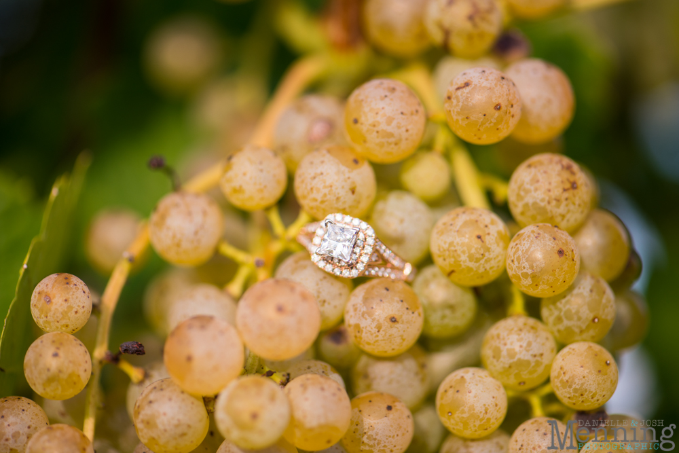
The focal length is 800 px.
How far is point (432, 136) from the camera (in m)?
0.143
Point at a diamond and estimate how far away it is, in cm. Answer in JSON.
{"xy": [338, 242], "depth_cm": 12.3}
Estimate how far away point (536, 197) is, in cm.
12.7
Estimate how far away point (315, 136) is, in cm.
14.0
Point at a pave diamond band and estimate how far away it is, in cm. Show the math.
Location: (352, 249)
Opposite edges: (300, 230), (414, 275)
Apparent size = sqrt((414 - 300)^2 + (275 - 230)^2) = 123 px
Actual size: about 1.9 cm
Depth = focal length * actual size / apparent size = 800 * 1.9 / 123 = 12.4 cm
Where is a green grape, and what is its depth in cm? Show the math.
Location: (384, 120)
Opposite edges: (369, 81), (400, 159)
Apparent size = sqrt((400 - 369)^2 + (159 - 81)^2) = 84 px
Actual size: about 1.4 cm
Depth = focal length * actual size / apparent size = 800 * 1.4 / 84 = 13.3 cm
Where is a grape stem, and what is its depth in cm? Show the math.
Location: (105, 324)
Opposite edges: (85, 435), (144, 225)
Apparent size = sqrt((144 - 85)^2 + (435 - 225)^2) = 218 px
Actual size: about 3.5 cm
Depth = focal length * actual size / apparent size = 800 * 3.5 / 218 = 12.8 cm
